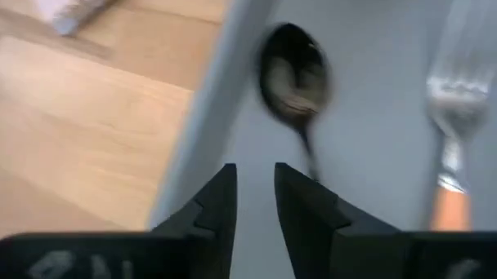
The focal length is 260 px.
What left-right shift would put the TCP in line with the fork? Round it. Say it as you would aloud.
right: ten centimetres
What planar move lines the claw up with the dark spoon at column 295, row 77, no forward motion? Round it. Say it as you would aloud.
right: two centimetres / up: three centimetres
